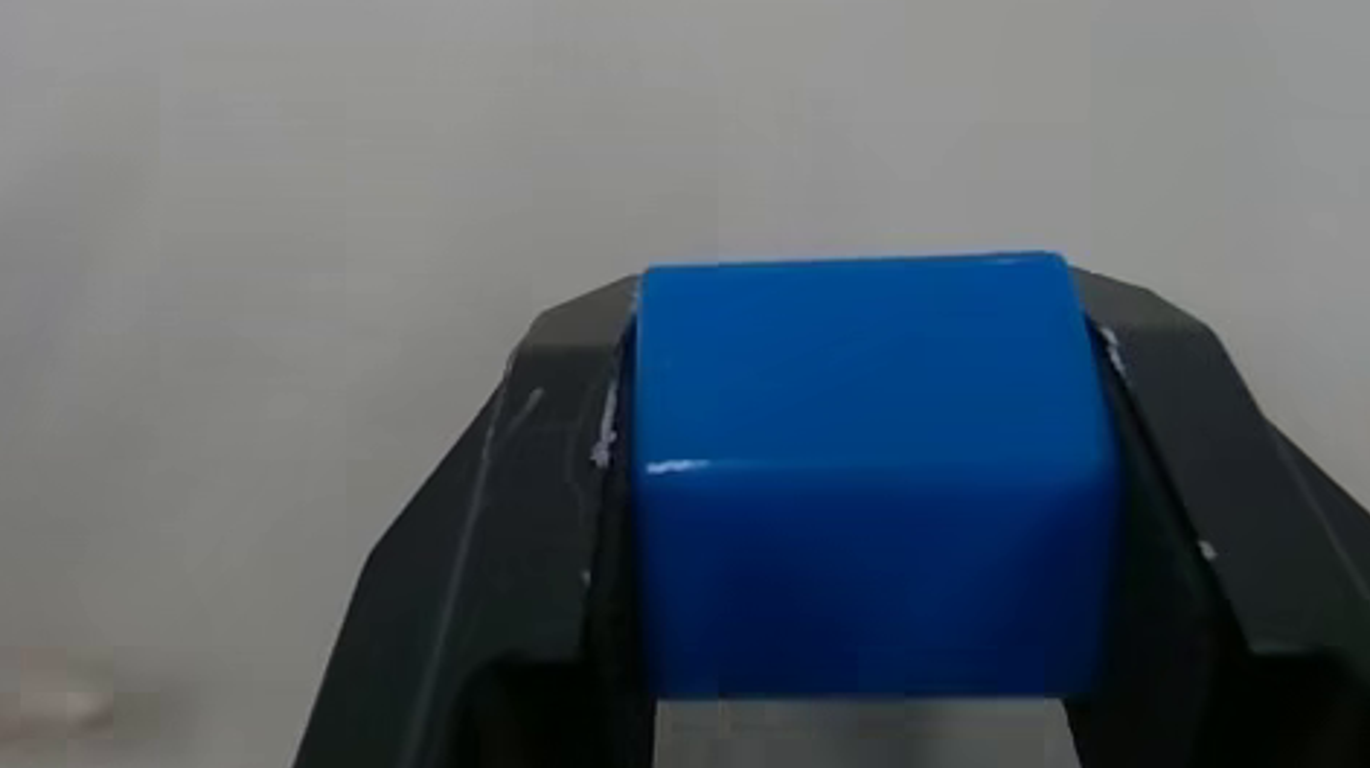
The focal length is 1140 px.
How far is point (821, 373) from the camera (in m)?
0.070
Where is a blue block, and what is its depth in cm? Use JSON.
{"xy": [876, 466], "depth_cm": 6.5}
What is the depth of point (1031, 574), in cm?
6.8
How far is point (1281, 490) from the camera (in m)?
0.061
